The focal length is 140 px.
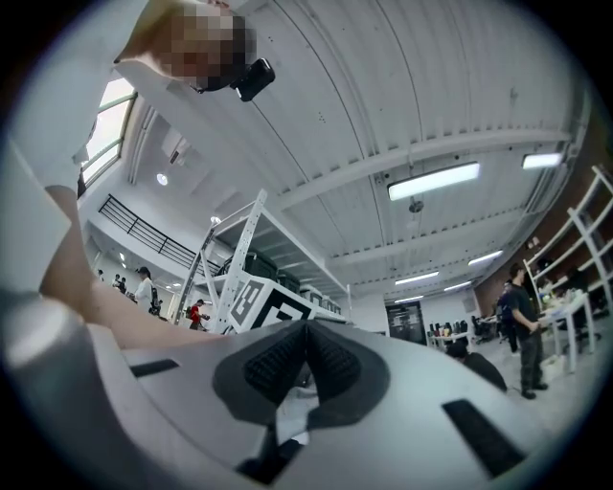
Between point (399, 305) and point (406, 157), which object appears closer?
point (406, 157)

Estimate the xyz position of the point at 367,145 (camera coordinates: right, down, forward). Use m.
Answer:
(0.661, -1.081, 1.339)

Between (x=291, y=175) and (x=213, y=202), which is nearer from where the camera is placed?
(x=291, y=175)

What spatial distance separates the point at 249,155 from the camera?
1467 mm

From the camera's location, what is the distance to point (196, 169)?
3.303 m

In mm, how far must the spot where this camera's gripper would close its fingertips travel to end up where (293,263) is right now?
1273

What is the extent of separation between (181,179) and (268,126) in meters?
4.476

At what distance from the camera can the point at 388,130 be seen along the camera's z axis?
1.157m

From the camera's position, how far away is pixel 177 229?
15.493 ft

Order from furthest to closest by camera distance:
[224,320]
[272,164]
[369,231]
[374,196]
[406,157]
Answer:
1. [369,231]
2. [374,196]
3. [272,164]
4. [406,157]
5. [224,320]

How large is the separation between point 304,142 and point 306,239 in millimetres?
1563

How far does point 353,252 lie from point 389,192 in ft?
5.983

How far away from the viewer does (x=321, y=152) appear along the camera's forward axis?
1.458 metres

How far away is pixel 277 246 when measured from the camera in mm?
1132

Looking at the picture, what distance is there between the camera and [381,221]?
2.233m

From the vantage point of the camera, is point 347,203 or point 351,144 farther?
point 347,203

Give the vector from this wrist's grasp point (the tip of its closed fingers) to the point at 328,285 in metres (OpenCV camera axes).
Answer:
(0.287, 0.496, 1.762)

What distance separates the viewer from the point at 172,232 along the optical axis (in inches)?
179.21

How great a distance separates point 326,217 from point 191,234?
5.988 metres

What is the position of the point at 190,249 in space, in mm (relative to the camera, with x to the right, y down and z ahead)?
(-4903, 206, 5110)

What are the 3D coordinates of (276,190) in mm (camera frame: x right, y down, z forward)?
(-427, -748, 1926)

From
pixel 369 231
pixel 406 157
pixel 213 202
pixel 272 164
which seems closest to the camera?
pixel 406 157

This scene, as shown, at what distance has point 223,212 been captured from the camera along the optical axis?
14.602 ft

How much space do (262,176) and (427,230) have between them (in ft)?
9.761

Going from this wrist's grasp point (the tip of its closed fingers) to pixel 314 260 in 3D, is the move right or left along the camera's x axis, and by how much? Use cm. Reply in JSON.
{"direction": "right", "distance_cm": 7.8}

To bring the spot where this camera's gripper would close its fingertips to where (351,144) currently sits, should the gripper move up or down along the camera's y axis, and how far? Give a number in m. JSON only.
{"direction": "up", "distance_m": 1.139}

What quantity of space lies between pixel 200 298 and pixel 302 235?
560.0 cm
